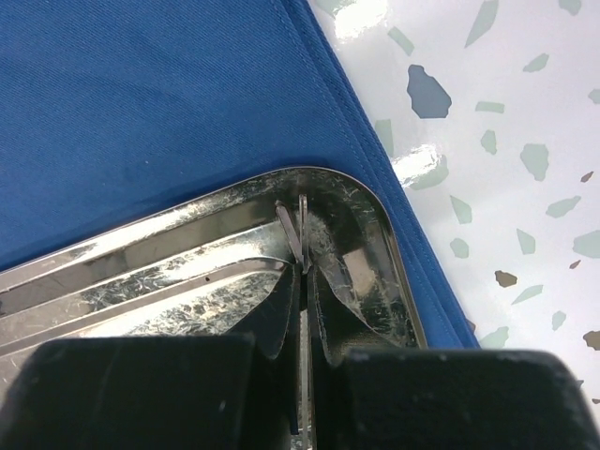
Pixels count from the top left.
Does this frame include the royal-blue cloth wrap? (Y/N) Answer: Y
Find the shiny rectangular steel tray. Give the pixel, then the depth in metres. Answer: column 142, row 272, 0.147 metres
